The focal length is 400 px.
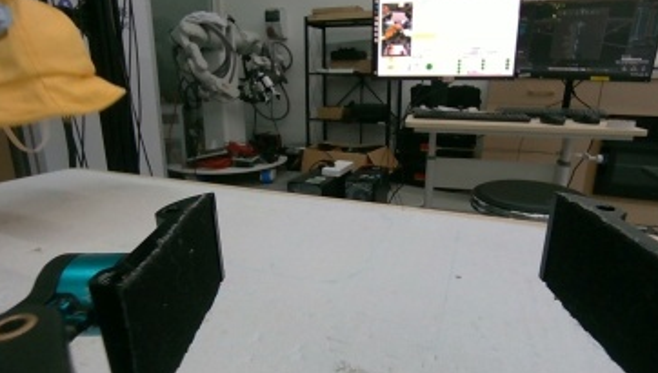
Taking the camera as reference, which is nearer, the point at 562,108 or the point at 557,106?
the point at 562,108

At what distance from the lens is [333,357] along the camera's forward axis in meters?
0.230

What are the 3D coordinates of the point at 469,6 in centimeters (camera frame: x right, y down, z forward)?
(58.2, -74.3, 161.7)

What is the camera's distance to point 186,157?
10.433ft

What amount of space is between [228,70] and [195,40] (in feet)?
0.966

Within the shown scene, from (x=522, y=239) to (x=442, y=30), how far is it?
1.495 meters

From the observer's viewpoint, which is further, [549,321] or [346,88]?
[346,88]

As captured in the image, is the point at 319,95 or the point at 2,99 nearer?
the point at 2,99

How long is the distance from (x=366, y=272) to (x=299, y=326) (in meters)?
0.092

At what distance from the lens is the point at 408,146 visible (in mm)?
2932

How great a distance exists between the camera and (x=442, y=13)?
5.440 feet

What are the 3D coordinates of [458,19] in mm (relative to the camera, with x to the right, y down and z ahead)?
(545, -700, 1643)

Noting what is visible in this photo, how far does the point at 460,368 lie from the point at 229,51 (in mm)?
3075

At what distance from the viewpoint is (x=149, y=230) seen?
426 mm

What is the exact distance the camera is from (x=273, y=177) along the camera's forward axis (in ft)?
10.426

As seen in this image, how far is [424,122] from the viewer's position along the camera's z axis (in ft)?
4.756

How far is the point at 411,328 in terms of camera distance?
25.6 cm

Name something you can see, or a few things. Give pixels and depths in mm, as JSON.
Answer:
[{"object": "cap", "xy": [24, 51], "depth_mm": 395}]
